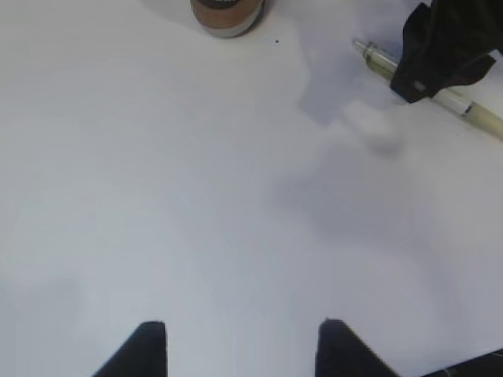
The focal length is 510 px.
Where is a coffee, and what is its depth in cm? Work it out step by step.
Position in the image: (226, 13)
Edge pixels: (193, 13), (261, 13)
Size in pixels = 261 - 193 = 68 px
Physical size ≈ 4.8 cm
Depth = focal length × physical size / size in pixels = 510 × 4.8 / 68 = 36.0 cm
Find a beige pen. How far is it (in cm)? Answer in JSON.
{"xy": [378, 59], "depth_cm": 37.1}
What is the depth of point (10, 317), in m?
0.346
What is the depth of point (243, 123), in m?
0.368
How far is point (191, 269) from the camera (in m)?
0.347
